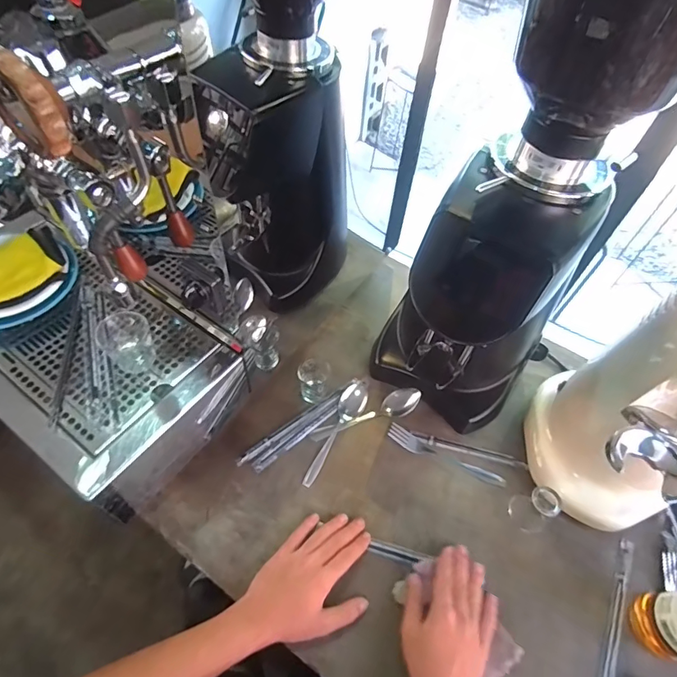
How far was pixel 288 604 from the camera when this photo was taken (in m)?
0.476

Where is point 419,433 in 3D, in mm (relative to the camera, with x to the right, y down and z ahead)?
(118, 137, 636)

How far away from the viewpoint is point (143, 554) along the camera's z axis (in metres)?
1.232

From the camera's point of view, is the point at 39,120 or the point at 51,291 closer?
the point at 39,120

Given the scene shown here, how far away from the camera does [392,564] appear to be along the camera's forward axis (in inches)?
21.07

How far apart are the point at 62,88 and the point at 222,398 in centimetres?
44.4

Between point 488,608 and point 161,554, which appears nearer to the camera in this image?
point 488,608

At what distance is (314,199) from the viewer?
2.232ft

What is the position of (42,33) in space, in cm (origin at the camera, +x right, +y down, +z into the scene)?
(-24.3, -25.1, 36.1)

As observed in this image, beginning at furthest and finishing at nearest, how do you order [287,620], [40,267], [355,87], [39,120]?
[355,87], [40,267], [287,620], [39,120]

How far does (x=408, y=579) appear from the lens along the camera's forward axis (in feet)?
1.713

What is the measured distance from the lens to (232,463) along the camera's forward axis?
1.949 ft

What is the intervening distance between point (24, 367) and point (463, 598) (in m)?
0.557

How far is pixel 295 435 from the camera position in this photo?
0.624m

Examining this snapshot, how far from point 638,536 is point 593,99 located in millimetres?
532

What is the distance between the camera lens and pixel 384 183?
1.457 metres

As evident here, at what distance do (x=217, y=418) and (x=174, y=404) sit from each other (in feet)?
0.508

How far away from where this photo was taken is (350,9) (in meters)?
1.214

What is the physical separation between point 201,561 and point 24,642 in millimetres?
1110

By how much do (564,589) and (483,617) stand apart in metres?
0.120

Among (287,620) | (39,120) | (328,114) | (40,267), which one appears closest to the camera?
(39,120)

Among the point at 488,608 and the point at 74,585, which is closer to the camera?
the point at 488,608

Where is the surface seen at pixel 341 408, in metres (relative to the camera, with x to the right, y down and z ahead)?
(0.004, 0.103, 0.642)
